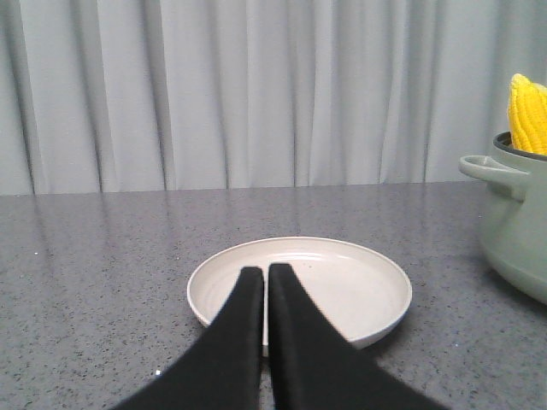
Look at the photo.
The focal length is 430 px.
Q: If we only count the gripper's forward direction, how far is the white plate from the fingertips? Answer in a sentence.
A: The white plate is 9.3 inches ahead.
Q: If we only count the gripper's forward direction, how far is the corn from the fingertips? Answer in a sentence.
A: The corn is 12.0 inches ahead.
Q: If we only count the gripper's forward direction, how far is the grey-green pot from the fingertips? Answer in a sentence.
A: The grey-green pot is 8.7 inches ahead.
Q: How far apart sideways are the gripper tips and the grey-green pot, and in what direction? Tell me briefly.
A: From here, 8.4 inches to the right.
